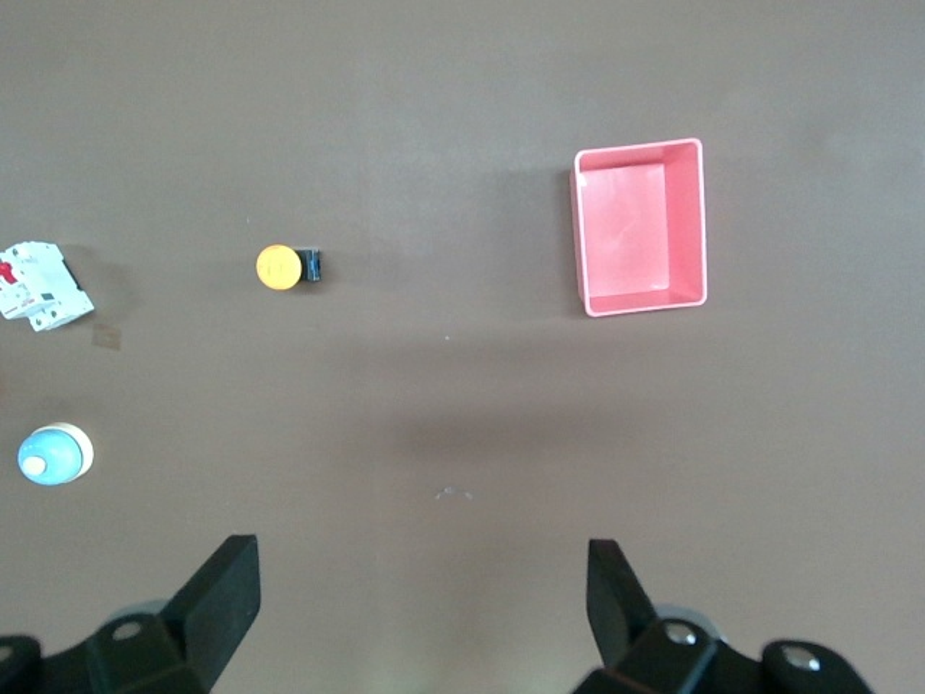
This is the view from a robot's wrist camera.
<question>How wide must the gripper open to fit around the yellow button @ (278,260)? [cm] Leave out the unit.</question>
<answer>3.9</answer>
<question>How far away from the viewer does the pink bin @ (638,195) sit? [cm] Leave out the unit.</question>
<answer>54.6</answer>
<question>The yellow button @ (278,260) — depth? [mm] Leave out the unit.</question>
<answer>479</answer>
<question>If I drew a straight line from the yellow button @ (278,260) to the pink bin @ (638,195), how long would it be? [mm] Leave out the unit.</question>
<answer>344</answer>
